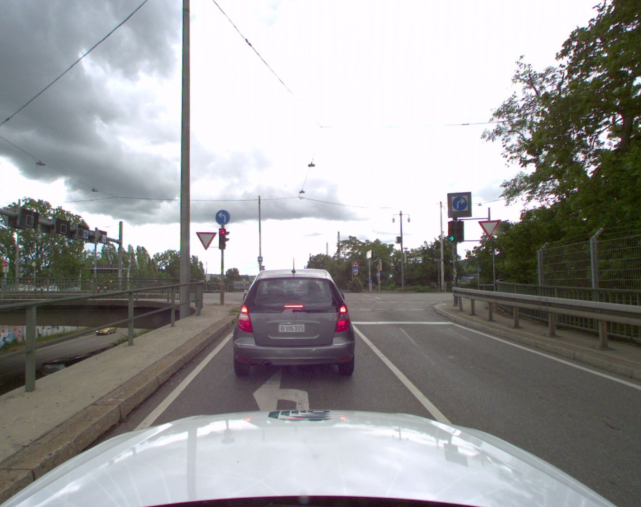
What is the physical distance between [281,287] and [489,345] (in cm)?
448

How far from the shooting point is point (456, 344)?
7.95 meters

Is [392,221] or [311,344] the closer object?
[311,344]

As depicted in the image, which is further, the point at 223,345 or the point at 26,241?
the point at 26,241

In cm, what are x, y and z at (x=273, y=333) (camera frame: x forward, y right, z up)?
(513, -66, -110)

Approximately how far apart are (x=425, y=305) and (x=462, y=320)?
6547 mm

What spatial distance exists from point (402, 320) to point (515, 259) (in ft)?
24.5

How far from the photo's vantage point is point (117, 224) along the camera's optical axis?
4002 centimetres

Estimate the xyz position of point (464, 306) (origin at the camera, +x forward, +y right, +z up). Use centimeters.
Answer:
(1529, 563, -208)

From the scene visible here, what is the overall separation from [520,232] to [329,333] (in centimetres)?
1244

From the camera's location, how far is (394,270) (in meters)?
54.4

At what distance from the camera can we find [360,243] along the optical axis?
74.7 meters

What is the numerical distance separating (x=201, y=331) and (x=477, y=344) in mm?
5851

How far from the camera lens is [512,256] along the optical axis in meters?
16.6

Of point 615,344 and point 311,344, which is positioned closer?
point 311,344

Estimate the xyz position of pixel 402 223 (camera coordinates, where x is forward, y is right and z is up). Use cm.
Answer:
(3018, 631, 227)

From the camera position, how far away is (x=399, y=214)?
30156 mm

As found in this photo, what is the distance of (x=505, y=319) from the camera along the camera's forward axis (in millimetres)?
10920

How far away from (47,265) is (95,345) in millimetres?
40493

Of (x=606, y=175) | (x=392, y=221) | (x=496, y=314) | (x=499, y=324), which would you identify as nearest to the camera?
(x=499, y=324)

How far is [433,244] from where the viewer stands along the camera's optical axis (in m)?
51.9

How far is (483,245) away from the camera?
4605 cm

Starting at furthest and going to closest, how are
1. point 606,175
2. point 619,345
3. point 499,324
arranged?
point 606,175, point 499,324, point 619,345
